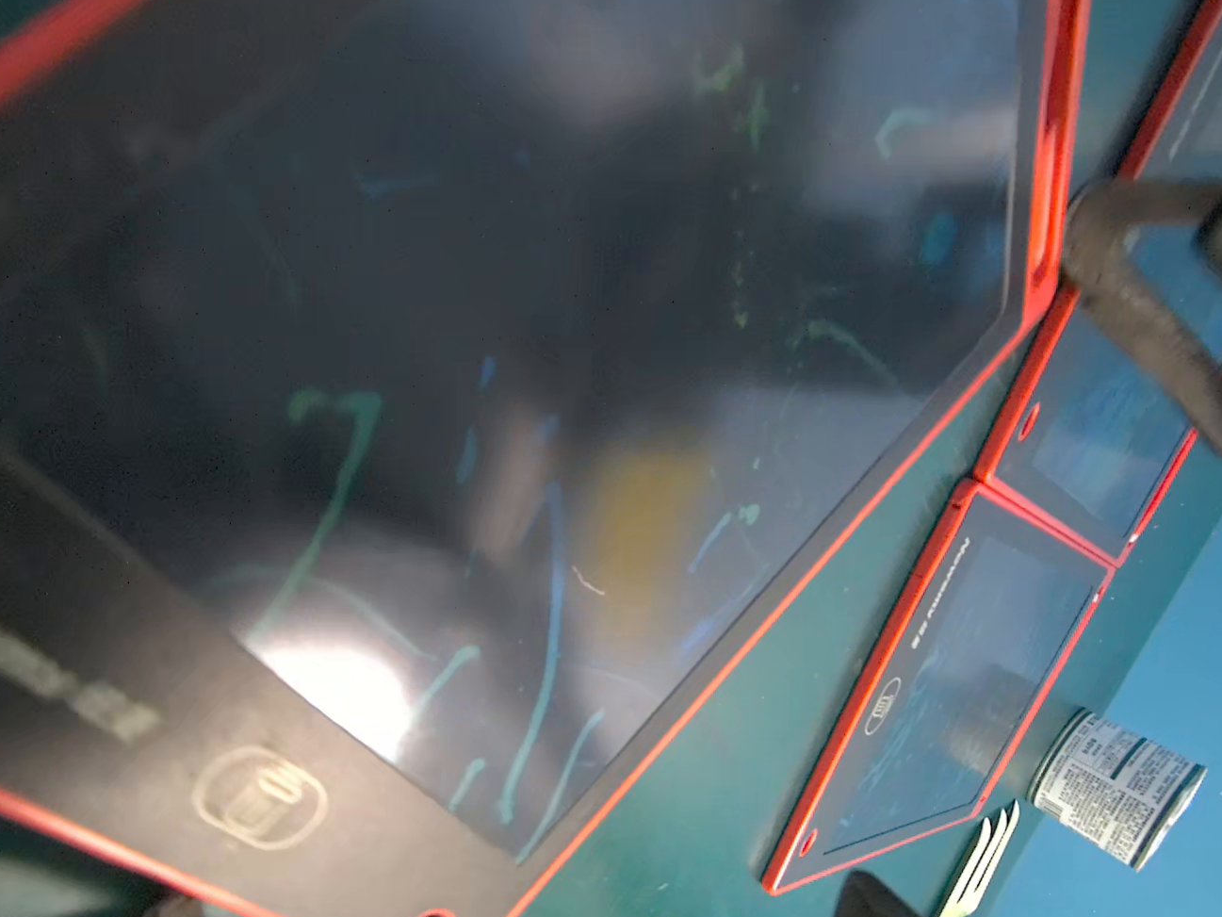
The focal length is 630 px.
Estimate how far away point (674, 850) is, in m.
0.17
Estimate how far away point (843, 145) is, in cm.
10.7
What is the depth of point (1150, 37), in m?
0.15
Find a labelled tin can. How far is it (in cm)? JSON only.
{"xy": [1117, 787], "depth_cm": 37.8}
